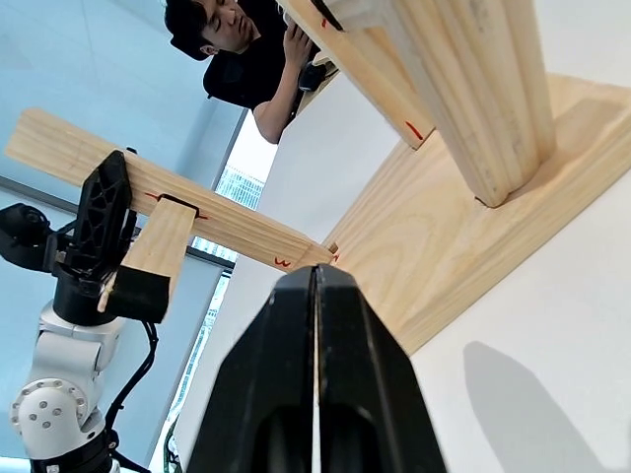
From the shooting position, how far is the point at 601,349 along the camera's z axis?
0.393ft

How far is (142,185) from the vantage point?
0.210 meters

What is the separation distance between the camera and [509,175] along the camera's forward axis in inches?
5.46

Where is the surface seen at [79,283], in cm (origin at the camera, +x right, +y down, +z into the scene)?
(-17.4, 2.1, 22.1)

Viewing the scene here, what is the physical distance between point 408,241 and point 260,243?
0.115 metres

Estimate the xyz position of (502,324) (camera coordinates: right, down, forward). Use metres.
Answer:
(0.096, 0.036, 0.154)

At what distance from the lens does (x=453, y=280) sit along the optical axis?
15.7 cm

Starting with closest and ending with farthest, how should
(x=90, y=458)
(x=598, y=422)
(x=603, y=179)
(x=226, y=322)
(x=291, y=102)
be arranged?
1. (x=598, y=422)
2. (x=603, y=179)
3. (x=90, y=458)
4. (x=226, y=322)
5. (x=291, y=102)

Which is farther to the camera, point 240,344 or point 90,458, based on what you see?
point 90,458

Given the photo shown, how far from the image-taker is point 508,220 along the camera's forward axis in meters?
0.145

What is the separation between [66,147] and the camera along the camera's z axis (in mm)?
197

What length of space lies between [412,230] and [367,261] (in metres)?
0.041

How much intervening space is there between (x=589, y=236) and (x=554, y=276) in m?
0.022

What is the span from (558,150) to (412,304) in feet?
0.333

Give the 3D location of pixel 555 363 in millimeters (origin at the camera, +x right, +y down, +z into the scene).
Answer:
(106, 48, 131)

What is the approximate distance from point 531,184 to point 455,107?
64 millimetres

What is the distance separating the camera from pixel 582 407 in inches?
4.65

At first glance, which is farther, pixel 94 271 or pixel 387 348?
pixel 94 271

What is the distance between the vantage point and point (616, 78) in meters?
0.148

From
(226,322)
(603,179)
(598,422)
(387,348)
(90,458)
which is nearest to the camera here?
(387,348)

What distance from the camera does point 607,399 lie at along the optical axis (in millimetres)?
113

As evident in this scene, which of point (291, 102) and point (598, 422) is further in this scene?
point (291, 102)

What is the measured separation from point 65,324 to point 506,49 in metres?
0.333
